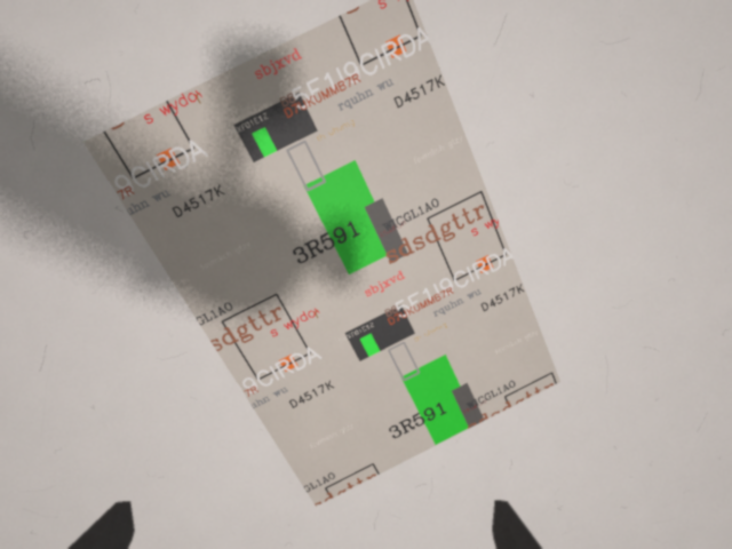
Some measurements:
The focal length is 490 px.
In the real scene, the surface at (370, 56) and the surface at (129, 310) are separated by 218 millimeters, point to point.
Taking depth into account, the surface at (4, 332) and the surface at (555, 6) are 398 millimeters apart.
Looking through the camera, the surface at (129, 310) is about 316 millimeters away.
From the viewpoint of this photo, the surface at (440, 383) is 364 millimeters away.
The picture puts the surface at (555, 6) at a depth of 306 millimeters.
